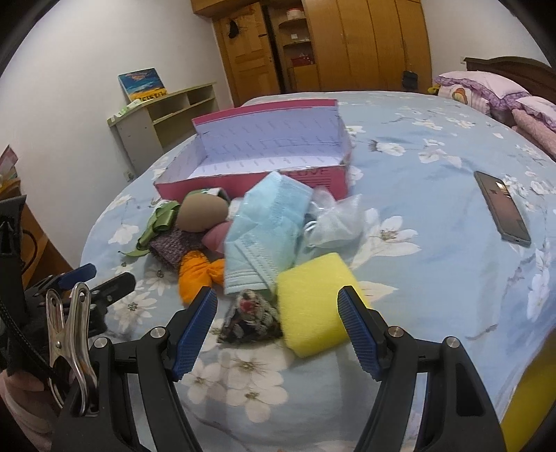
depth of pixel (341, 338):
122 mm.
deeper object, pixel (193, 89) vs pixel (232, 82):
Pixel (232, 82).
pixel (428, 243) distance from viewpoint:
166 mm.
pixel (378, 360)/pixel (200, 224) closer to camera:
Pixel (378, 360).
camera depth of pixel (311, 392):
108 mm.
